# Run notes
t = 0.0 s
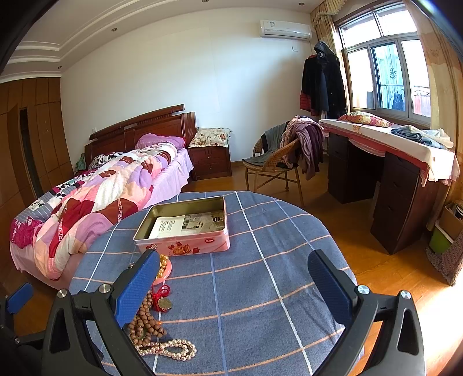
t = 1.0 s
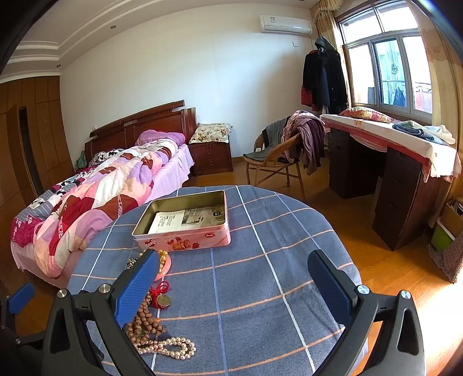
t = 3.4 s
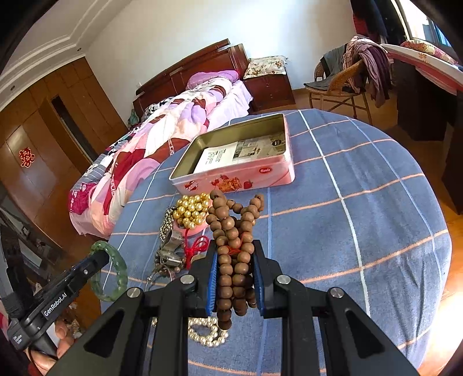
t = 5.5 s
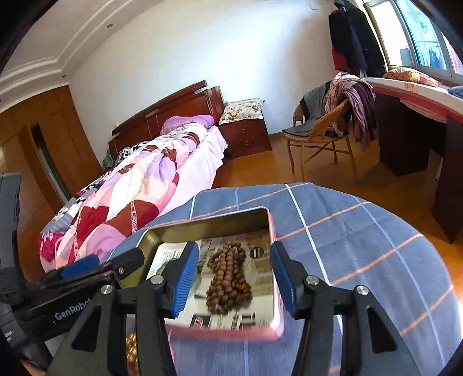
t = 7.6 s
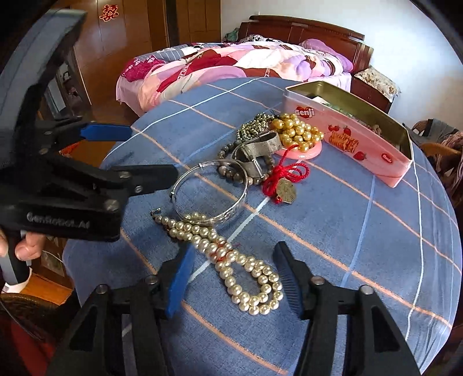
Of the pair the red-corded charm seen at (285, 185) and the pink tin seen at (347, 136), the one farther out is the pink tin.
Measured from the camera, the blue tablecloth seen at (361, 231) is 0.13m away.
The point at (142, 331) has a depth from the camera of 0.04m.
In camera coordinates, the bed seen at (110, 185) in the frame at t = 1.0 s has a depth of 0.85m.
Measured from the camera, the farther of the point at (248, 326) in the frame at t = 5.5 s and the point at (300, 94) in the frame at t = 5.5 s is the point at (300, 94) in the frame at t = 5.5 s.
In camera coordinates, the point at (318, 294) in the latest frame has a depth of 0.06m.
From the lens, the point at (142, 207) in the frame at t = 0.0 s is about 0.87m away.
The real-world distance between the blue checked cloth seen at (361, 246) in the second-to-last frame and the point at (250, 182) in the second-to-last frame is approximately 1.41m.
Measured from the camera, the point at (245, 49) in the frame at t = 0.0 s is 1.88m away.
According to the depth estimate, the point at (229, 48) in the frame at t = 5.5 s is 1.63m from the camera.
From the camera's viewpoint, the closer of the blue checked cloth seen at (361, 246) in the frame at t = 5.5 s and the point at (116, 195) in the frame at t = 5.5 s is the blue checked cloth seen at (361, 246) in the frame at t = 5.5 s.
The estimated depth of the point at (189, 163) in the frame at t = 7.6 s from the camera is 0.17m.
